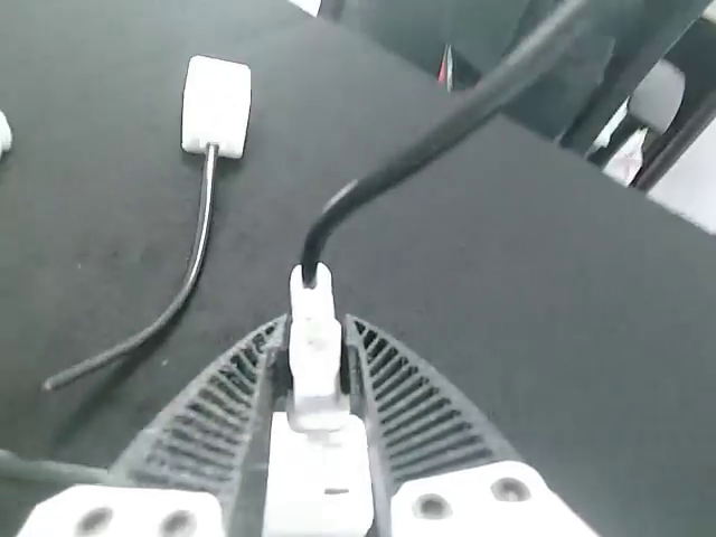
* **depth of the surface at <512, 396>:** 0.19 m
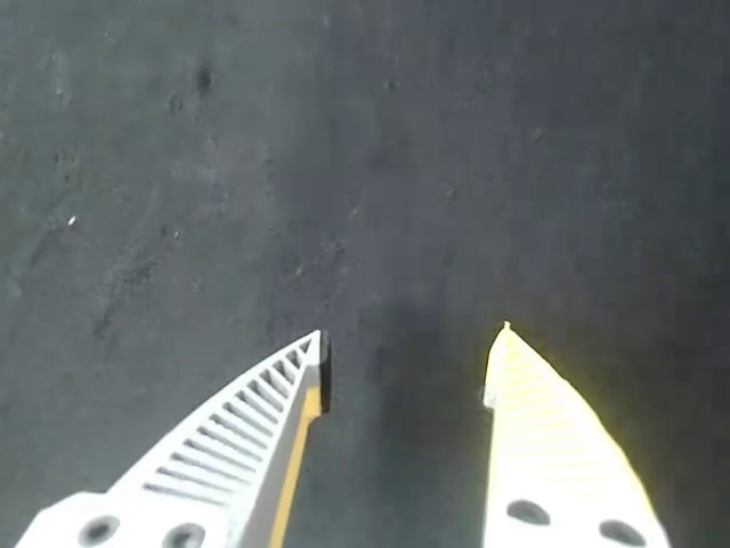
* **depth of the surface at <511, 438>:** 0.09 m
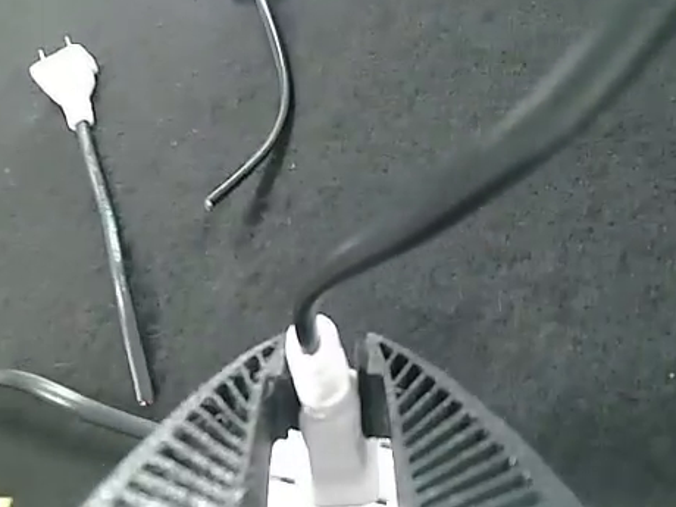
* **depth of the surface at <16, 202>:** 0.26 m
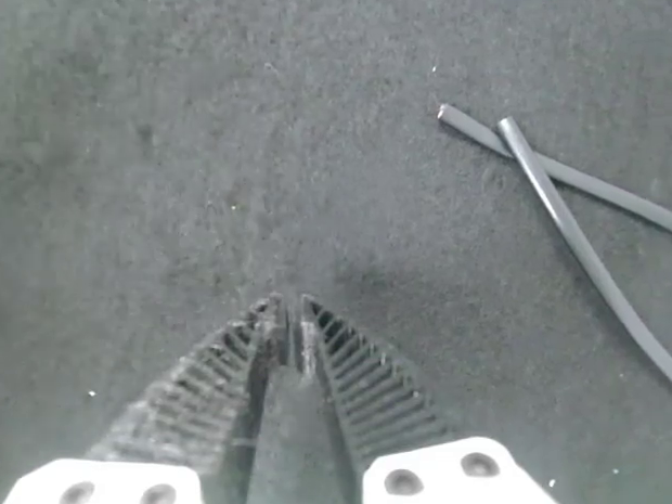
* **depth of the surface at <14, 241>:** 0.15 m
